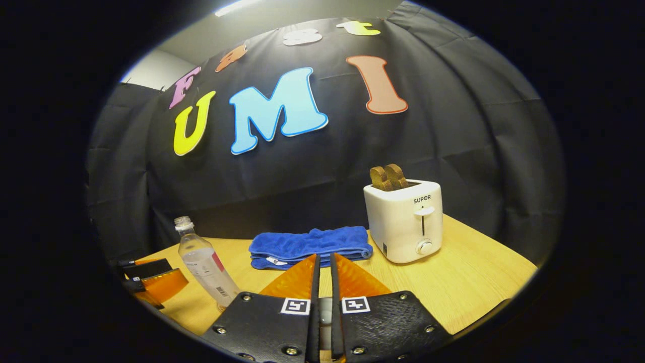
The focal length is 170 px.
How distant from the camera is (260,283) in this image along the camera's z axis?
270mm

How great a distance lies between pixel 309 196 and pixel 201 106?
0.70m

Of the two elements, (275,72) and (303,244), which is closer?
(303,244)

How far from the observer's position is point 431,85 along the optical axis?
1.311 ft

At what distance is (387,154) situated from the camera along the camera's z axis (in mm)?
477

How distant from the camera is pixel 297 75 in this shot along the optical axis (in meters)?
0.47

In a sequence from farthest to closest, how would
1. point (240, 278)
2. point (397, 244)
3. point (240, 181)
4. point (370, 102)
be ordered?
point (240, 181) → point (370, 102) → point (240, 278) → point (397, 244)

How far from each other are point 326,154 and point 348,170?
88mm

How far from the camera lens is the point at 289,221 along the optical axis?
0.52 m

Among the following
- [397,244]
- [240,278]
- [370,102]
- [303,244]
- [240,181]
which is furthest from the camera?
[240,181]

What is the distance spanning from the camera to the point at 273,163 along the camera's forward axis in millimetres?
495

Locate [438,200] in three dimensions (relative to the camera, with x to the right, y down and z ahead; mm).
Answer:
(210, 32, 239)

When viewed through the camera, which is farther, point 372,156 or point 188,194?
point 188,194

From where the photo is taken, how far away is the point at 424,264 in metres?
0.23

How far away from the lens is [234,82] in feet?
1.64

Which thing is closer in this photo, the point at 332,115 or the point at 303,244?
the point at 303,244

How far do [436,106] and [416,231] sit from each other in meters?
0.52

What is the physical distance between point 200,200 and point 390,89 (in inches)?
34.86

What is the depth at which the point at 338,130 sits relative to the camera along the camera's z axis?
0.47m

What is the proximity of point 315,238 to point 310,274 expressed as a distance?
0.35m

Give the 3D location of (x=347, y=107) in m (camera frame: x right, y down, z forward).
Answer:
(0.082, -0.286, 0.465)

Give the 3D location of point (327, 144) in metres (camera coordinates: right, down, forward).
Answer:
(0.015, -0.140, 0.479)

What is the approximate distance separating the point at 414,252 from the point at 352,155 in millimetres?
354
